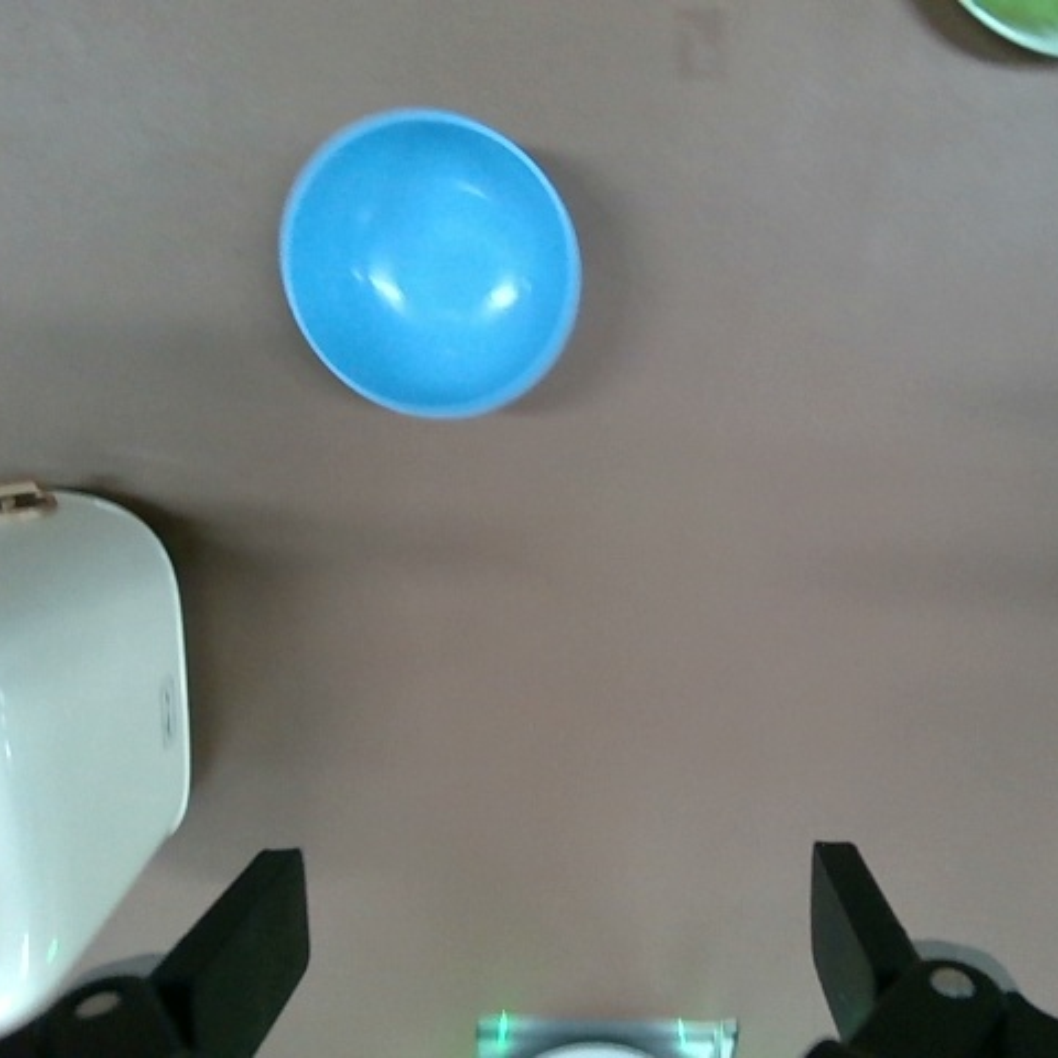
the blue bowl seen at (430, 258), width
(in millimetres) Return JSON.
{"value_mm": 136}
